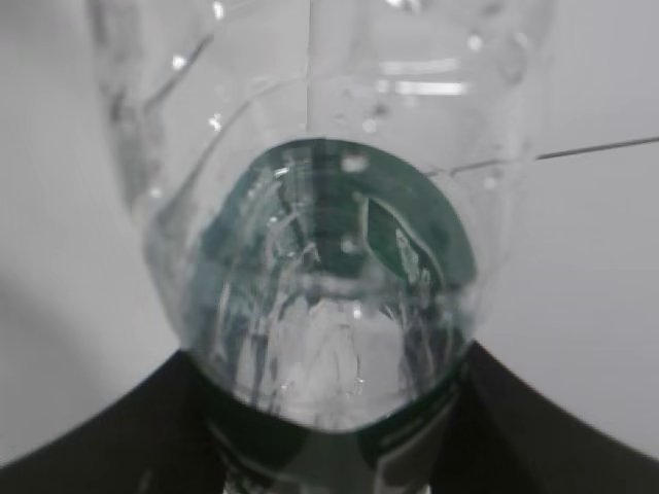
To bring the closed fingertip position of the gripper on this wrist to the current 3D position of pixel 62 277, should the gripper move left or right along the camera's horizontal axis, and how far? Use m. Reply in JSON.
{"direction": "left", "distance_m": 0.107}

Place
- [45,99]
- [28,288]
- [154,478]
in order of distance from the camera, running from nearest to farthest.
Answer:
[154,478] < [28,288] < [45,99]

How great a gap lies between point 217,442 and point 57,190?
0.168 meters

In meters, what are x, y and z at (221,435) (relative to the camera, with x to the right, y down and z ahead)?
(-0.018, 0.034, 0.084)

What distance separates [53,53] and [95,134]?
3.9 cm

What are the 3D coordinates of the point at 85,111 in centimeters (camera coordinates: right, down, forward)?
(-11.6, -5.5, 24.1)

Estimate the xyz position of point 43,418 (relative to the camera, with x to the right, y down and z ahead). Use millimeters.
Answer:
(-102, 68, 181)

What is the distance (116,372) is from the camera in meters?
0.221

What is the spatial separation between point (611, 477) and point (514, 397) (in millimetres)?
21

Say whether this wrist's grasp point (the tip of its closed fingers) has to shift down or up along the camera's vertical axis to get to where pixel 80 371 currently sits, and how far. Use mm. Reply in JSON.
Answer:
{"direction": "down", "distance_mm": 31}

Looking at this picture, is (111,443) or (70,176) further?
(70,176)

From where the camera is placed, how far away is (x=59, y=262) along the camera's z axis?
20.5cm

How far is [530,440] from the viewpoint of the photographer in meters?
0.067

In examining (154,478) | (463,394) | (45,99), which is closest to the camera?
(154,478)

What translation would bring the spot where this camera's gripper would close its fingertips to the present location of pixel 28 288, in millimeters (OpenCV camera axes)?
(-111, -3, 67)

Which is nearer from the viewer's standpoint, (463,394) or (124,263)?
(463,394)

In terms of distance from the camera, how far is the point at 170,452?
0.066m

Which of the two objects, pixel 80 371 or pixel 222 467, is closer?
pixel 222 467

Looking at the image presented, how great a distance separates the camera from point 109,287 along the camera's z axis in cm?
22.9

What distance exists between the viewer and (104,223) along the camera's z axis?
0.236m

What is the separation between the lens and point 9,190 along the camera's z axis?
0.623ft

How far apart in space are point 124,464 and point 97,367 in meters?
0.168

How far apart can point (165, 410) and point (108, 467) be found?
15 mm

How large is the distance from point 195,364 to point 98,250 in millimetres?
161

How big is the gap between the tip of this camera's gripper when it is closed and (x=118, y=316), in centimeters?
14.6

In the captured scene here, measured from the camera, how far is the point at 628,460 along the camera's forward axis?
62 millimetres

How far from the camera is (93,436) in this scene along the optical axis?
68 millimetres
